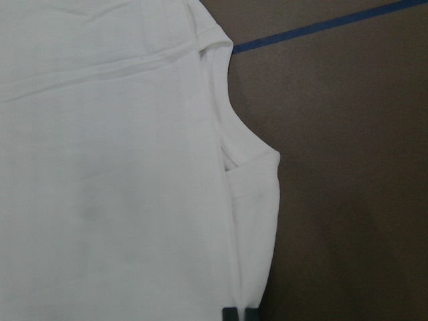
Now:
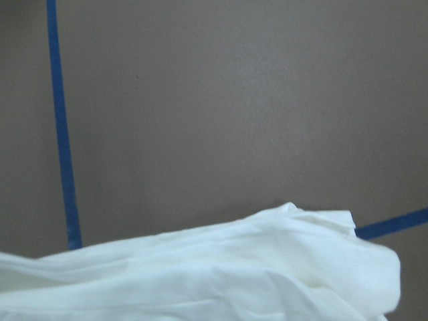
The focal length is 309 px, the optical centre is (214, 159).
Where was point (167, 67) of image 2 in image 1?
out of view
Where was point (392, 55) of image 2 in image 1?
out of view
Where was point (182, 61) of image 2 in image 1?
out of view
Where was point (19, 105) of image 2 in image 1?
out of view
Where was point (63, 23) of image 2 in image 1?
out of view
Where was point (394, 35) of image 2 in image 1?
out of view
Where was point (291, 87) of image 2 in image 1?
out of view
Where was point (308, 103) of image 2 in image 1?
out of view
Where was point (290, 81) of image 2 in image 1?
out of view
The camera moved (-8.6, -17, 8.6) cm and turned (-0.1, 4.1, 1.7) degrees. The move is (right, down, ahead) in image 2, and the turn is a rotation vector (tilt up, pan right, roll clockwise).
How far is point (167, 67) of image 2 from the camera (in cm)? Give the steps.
Same point in image 1: out of view, so can't triangulate
Depth ≈ 28.7 cm
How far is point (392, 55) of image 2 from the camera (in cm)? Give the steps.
Same point in image 1: out of view, so can't triangulate
Depth ≈ 27.2 cm
